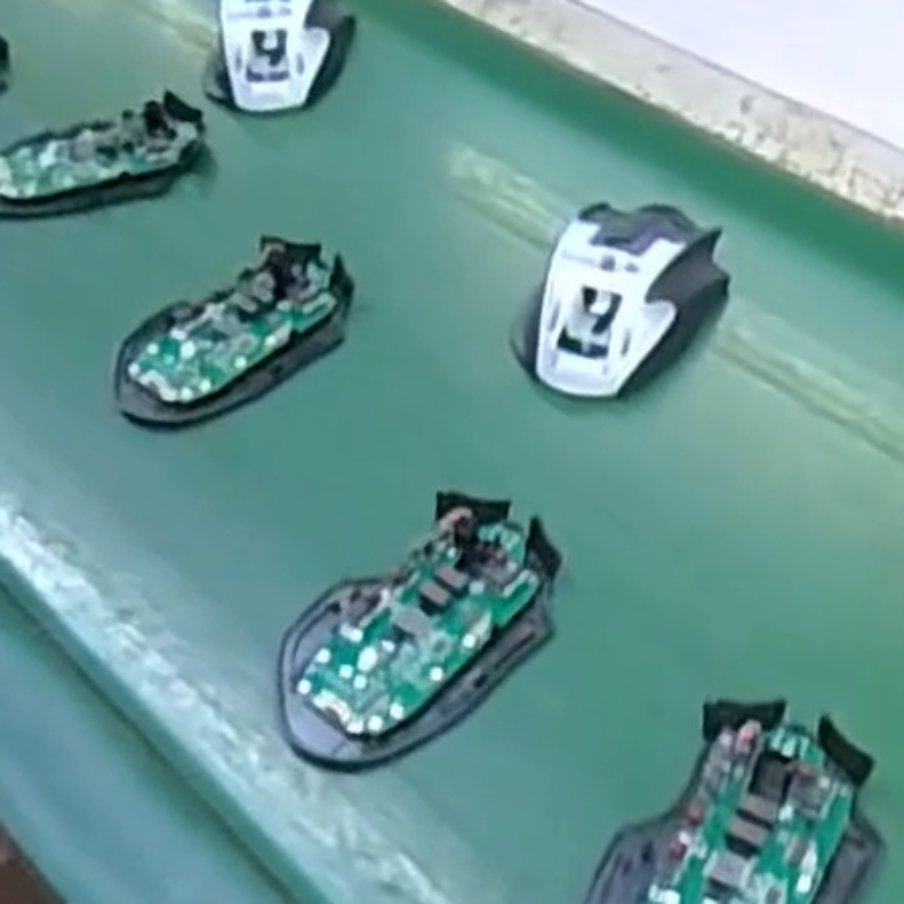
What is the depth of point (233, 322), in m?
0.611
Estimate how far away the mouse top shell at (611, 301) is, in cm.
61.3
